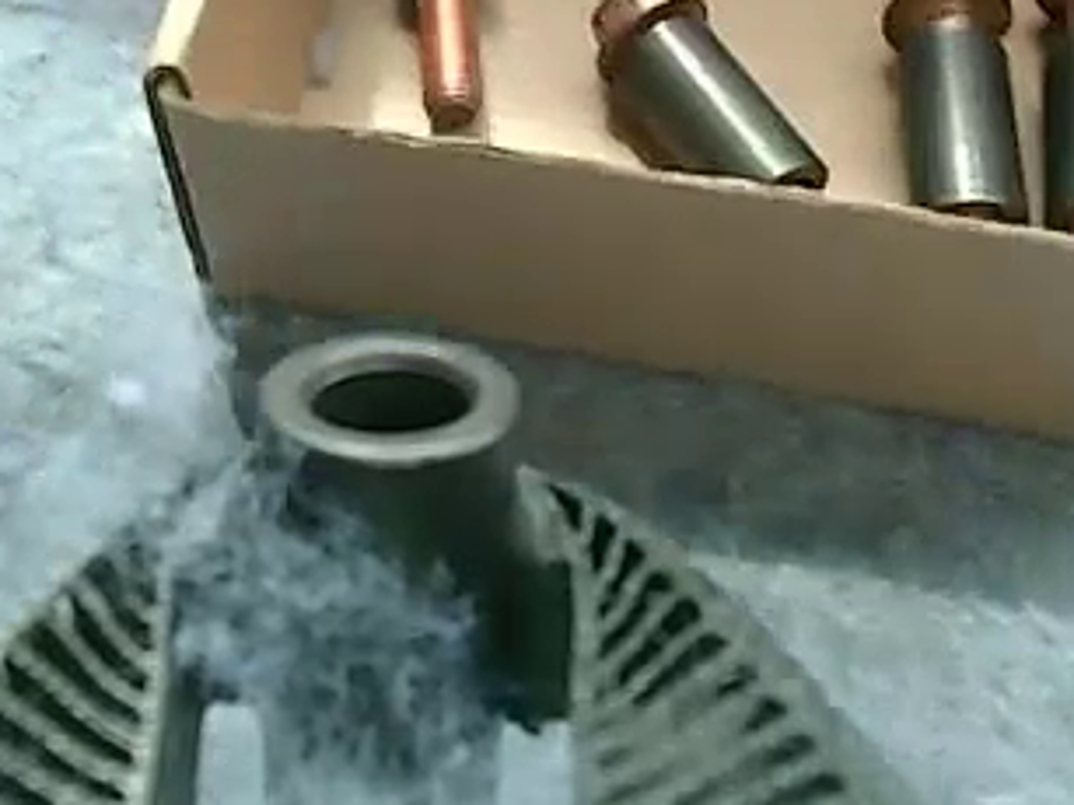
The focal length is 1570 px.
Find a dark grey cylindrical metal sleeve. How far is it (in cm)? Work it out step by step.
Position in the image: (963, 131)
Opposite edges: (903, 130), (1017, 116)
Size in pixels = √((1017 - 903)² + (130 - 116)²) = 115 px
Real size ≈ 1.8 cm
Depth = focal length × real size / size in pixels = 1570 × 1.8 / 115 = 24.6 cm
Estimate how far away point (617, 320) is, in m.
0.23
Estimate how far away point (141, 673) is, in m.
0.10
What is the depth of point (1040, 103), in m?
0.26
